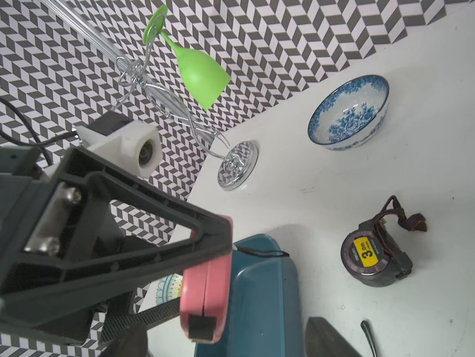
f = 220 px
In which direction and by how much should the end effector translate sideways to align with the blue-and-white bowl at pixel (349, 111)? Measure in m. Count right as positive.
0.232
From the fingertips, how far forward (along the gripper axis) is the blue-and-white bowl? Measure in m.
0.341
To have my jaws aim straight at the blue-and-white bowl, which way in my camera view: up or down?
up
